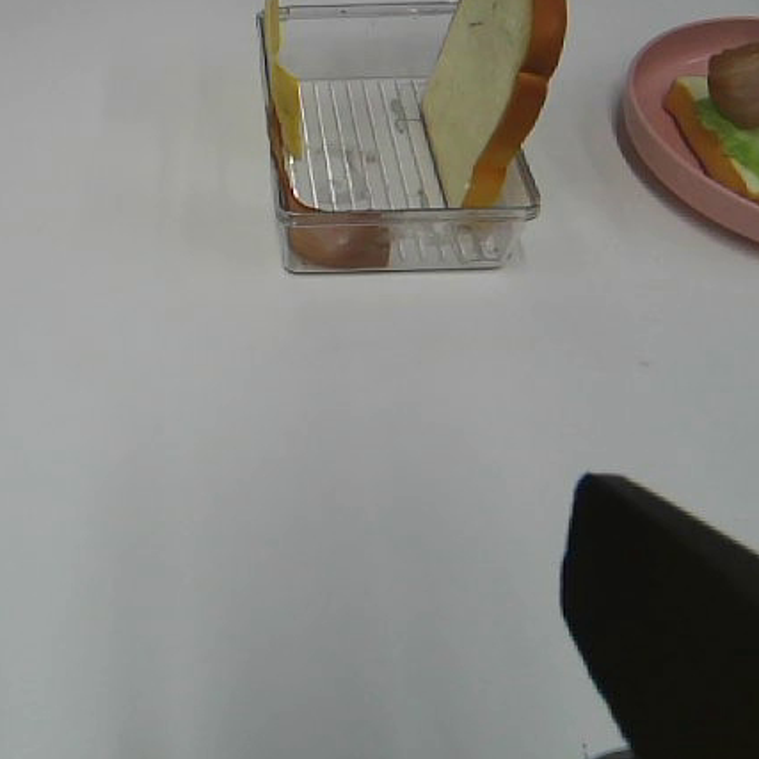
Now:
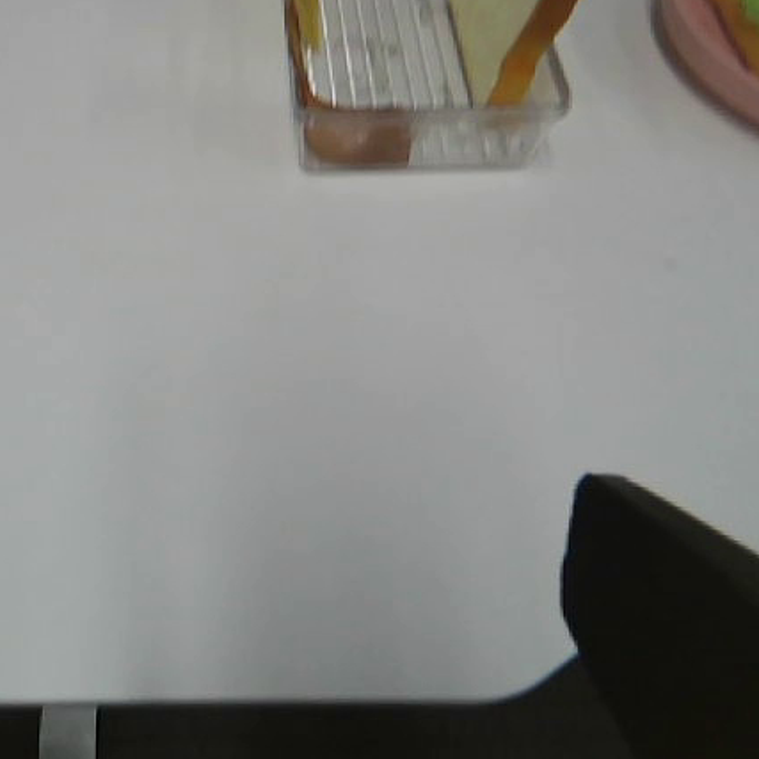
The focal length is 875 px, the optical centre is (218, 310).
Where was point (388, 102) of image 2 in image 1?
[367, 207]
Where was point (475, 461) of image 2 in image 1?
[462, 555]
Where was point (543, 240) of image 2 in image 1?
[520, 336]
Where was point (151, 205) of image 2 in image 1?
[140, 303]
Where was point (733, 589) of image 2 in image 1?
on the gripper
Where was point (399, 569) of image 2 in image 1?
[388, 667]
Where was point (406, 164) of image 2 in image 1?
[385, 266]
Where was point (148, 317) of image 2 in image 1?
[136, 412]
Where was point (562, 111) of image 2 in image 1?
[532, 212]
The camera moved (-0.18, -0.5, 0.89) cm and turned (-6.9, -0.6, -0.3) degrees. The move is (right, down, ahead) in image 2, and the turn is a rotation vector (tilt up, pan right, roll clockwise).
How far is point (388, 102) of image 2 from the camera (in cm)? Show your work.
Match in image 1: (367, 207)
Lens distortion: small
Corrected for the turn = (367, 207) rotated by (6.9, 0.6, 0.3) degrees = (381, 99)
Disparity in x = 381 - 388 = -7 px, too small to triangulate
Depth by eye ≈ 49.0 cm
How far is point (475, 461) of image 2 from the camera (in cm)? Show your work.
Match in image 1: (462, 555)
Lens distortion: small
Corrected for the turn = (462, 555) rotated by (6.9, 0.6, 0.3) degrees = (464, 446)
Disparity in y = 446 - 461 = -15 px
Pixels from centre = 446 - 310 = 136 px
Depth = (focal length * move down - pixels from centre * move ahead) / disparity = (875 * (-0.5) - 136 * 0.89) / (-15) = (-437.5 - 121.04) / (-15) = -558.54 / (-15) = 37.2 cm
